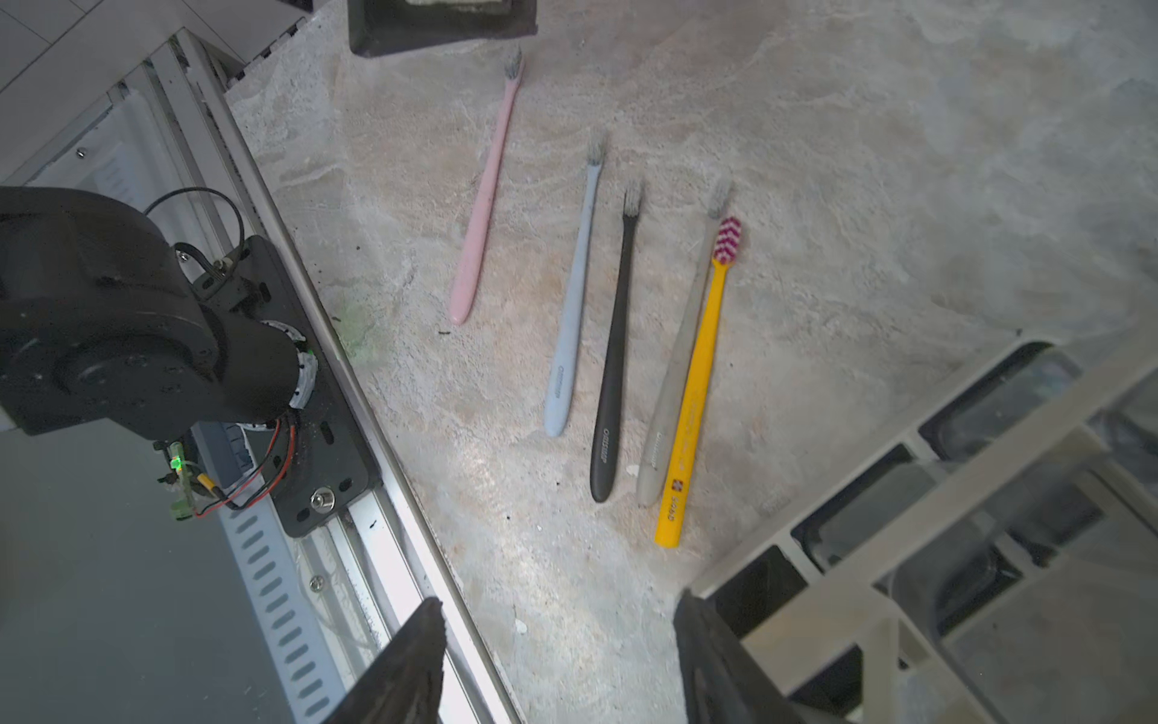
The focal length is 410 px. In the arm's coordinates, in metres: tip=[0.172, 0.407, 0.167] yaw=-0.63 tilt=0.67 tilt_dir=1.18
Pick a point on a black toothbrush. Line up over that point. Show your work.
Black toothbrush: at (605, 446)
Where the gripper would land: (610, 523)
Offset right in the picture ≈ -0.002 m
Offset up in the picture ≈ 0.043 m
Picture right, in the arm's axes = (cos(yaw), sin(yaw)) = (cos(-0.63), sin(-0.63)) = (0.808, -0.589)
Picture up, in the arm's axes = (-sin(yaw), cos(yaw)) = (0.589, 0.808)
Move = offset right · picture right + offset up · picture up = -0.002 · (0.808, -0.589) + 0.043 · (0.589, 0.808) = (0.024, 0.036) m
Target = tip + move = (0.172, 0.407) + (0.024, 0.036) = (0.196, 0.443) m
Distance to move = √(0.024² + 0.036²) = 0.043 m
Lined up before moving (within 0.02 m)? 0.043 ≥ 0.02, so no
